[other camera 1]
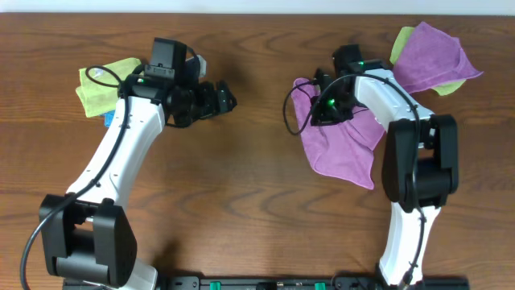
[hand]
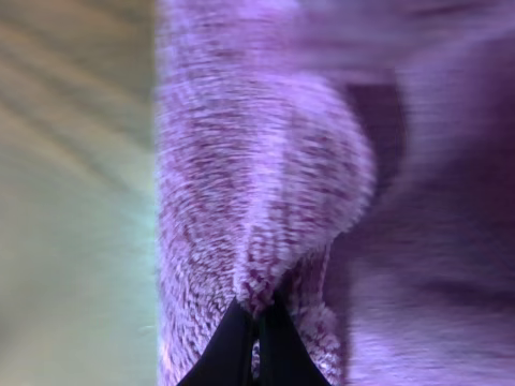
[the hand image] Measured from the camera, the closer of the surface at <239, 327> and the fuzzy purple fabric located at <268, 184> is the surface at <239, 327>.
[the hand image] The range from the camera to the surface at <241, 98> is 10 centimeters.
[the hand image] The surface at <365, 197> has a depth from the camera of 9 centimeters.
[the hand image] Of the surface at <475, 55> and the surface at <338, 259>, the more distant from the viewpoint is the surface at <338, 259>.
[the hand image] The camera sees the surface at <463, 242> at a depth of 8 centimeters.
